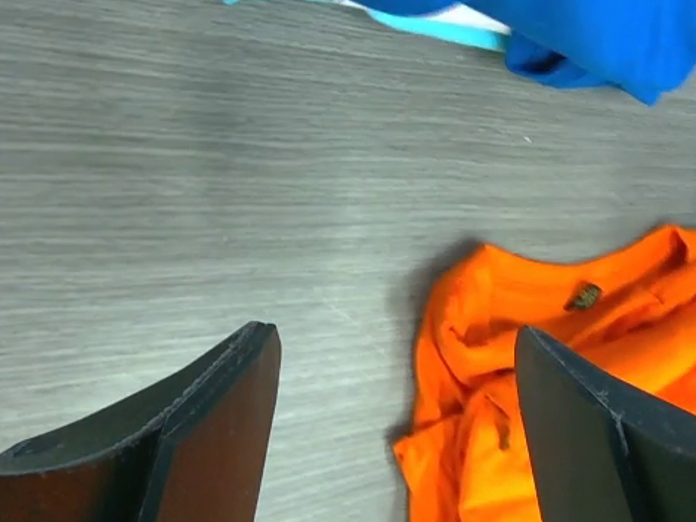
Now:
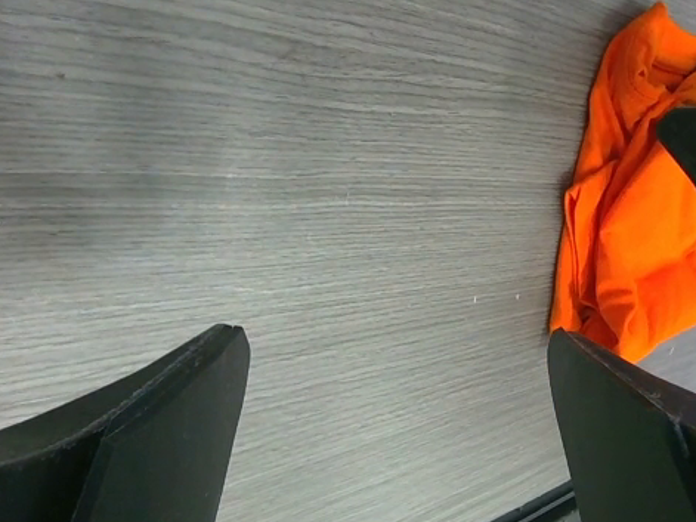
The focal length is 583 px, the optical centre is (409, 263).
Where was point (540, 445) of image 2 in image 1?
out of view
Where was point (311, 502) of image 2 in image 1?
out of view
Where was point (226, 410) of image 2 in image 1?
on the gripper
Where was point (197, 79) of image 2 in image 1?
out of view
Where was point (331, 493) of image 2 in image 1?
out of view
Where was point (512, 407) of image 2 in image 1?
out of view
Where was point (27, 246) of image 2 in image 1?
out of view
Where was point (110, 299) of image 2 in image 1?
out of view
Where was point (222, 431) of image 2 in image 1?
on the gripper
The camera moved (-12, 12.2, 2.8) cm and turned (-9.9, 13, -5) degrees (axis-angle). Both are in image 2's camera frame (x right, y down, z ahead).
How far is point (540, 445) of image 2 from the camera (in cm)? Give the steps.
Same point in image 1: out of view, so can't triangulate
Depth: about 39.9 cm
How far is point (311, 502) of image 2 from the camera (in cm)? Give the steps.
Same point in image 1: out of view, so can't triangulate
Depth: about 26.8 cm
